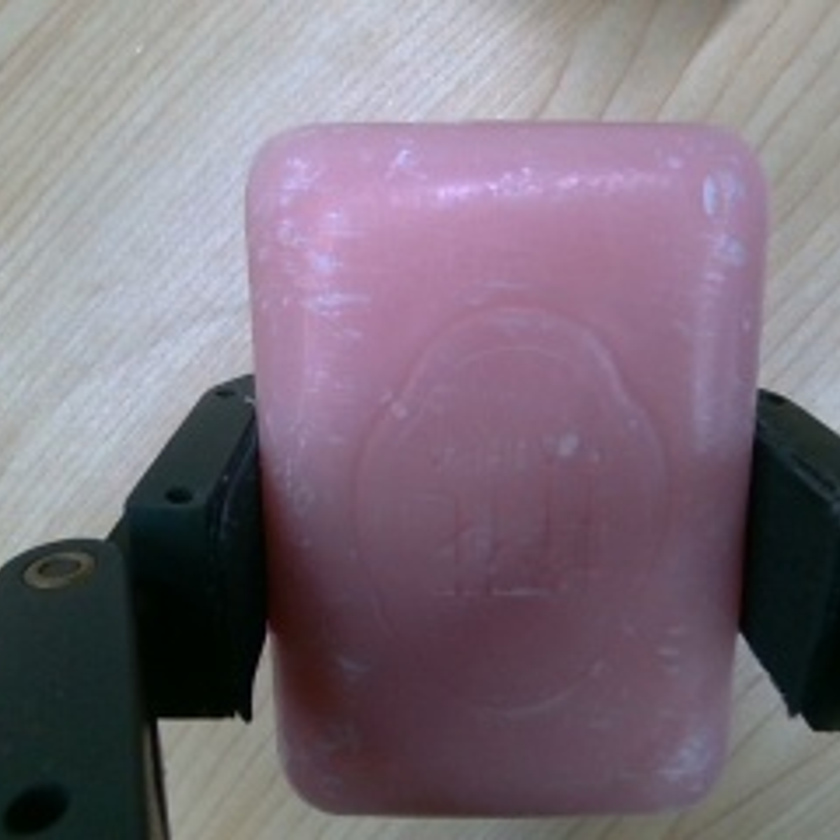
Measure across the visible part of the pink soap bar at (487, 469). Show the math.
Physical span ~ 4.5 cm
Endpoints: (264, 469), (747, 469)
Apparent span = 747 - 264 = 483 px
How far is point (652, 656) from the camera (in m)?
0.07
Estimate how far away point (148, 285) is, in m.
0.15
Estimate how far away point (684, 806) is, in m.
0.08
